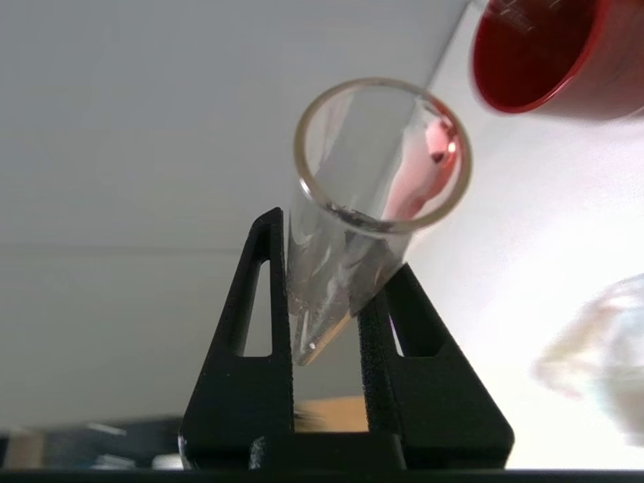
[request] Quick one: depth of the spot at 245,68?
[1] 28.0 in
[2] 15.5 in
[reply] [2] 15.5 in
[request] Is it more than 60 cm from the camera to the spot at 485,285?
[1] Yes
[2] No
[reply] [2] No
